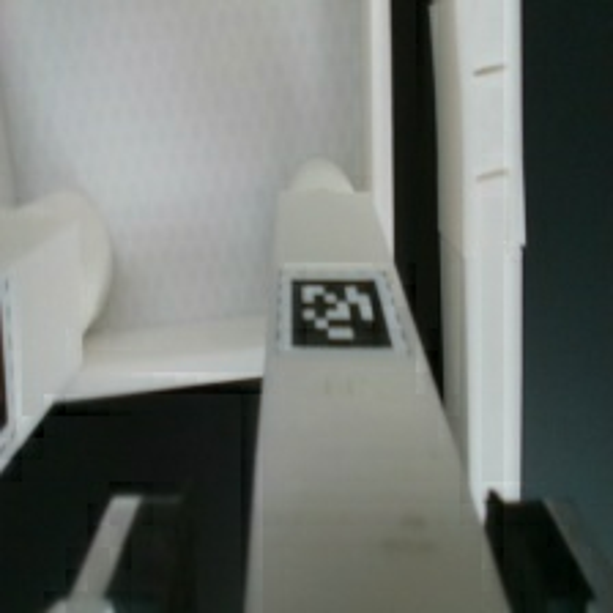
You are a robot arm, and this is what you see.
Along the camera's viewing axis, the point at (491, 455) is 17 centimeters out.
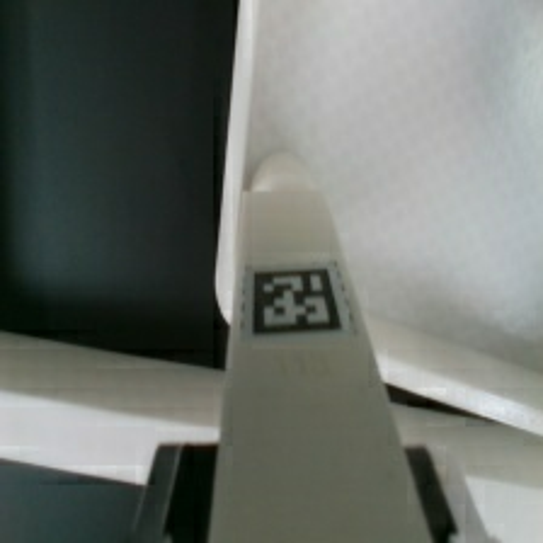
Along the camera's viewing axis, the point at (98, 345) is 20 centimeters out.
